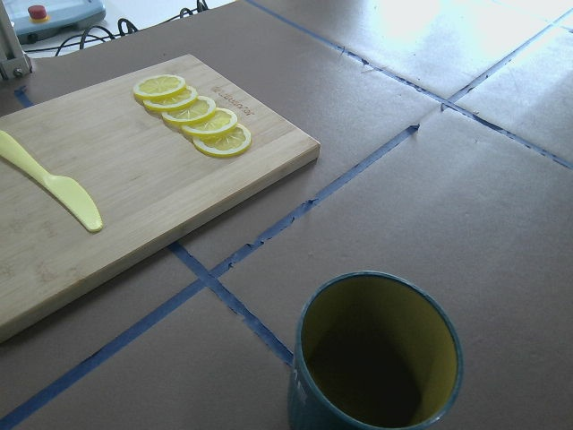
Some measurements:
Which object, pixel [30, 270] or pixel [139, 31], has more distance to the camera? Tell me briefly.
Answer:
The farther one is pixel [139, 31].
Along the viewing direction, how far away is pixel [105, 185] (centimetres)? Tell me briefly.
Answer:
The camera is 37.2 centimeters from pixel [105, 185].
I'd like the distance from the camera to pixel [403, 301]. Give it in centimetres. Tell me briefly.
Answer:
23.4 centimeters from the camera.
